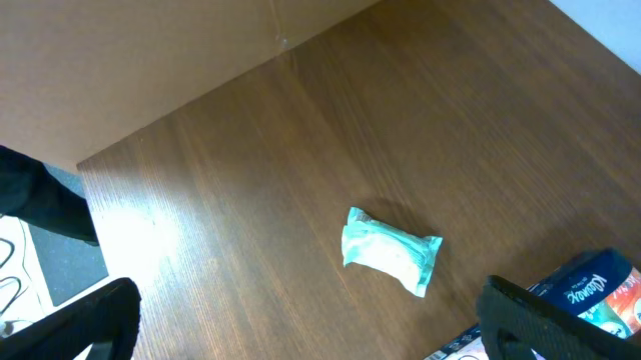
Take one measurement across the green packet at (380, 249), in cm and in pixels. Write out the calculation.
True size ~ 11.4 cm
Edges: (342, 236), (432, 267)
Size in pixels = sqrt((432 - 342)**2 + (267 - 236)**2) = 95 px
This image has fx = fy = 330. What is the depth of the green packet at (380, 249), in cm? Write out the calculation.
Depth = focal length * true size / size in pixels = 330 * 11.4 / 95 = 39.6 cm
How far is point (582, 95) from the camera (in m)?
0.469
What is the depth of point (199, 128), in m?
0.521
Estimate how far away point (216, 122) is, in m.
0.521
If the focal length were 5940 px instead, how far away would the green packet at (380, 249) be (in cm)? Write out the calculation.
Depth = focal length * true size / size in pixels = 5940 * 11.4 / 95 = 712.8 cm
